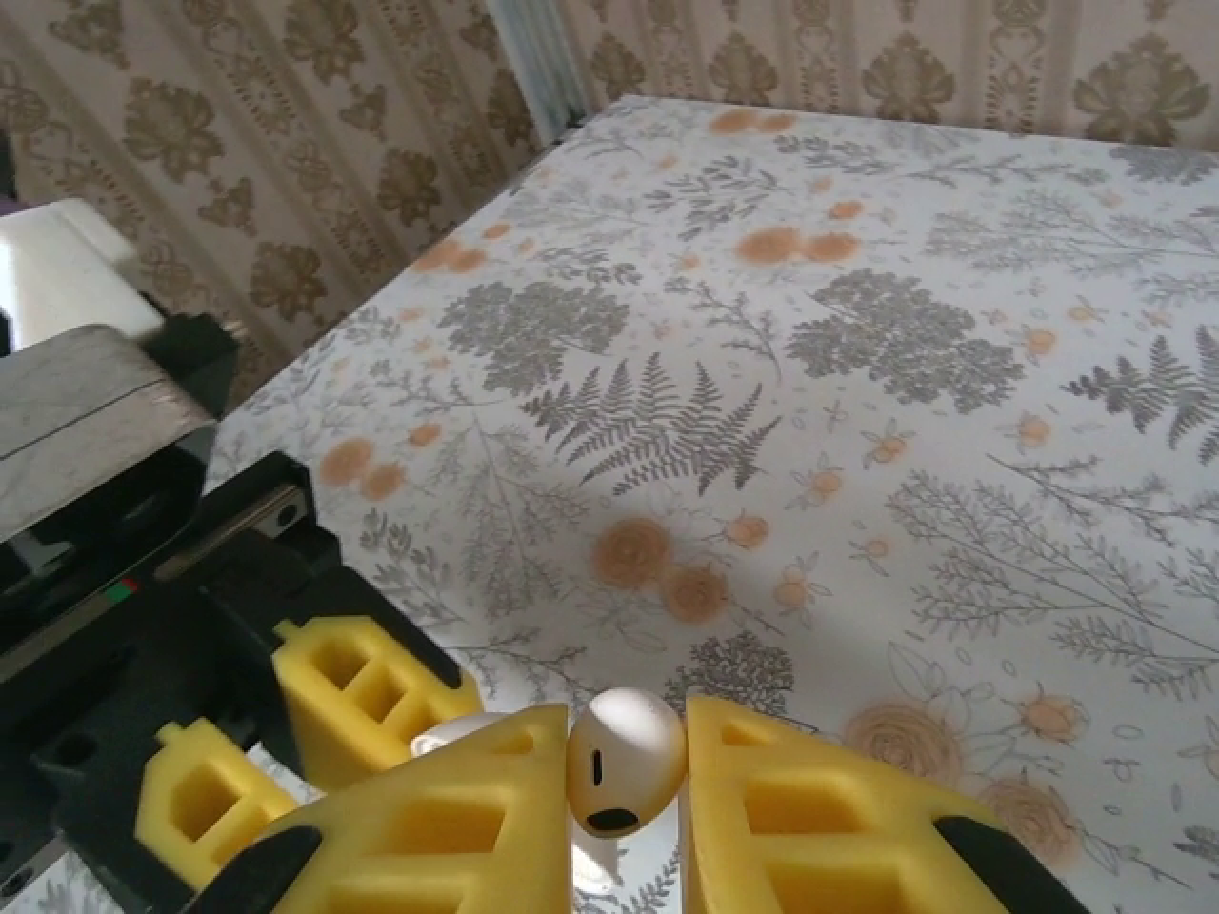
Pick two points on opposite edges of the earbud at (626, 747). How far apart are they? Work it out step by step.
Physical size ≈ 1.5 cm
Opposite edges: (626, 688), (626, 834)
Apparent size = 834 - 688 = 146 px
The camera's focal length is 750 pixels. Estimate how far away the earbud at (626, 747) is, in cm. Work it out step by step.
Distance = focal length × physical size / apparent size = 750 × 1.5 / 146 = 7.7 cm
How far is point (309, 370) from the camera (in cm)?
55.9
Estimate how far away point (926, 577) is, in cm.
30.7
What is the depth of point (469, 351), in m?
0.511
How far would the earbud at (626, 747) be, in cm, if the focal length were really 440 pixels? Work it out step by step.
Distance = focal length × physical size / apparent size = 440 × 1.5 / 146 = 4.5 cm
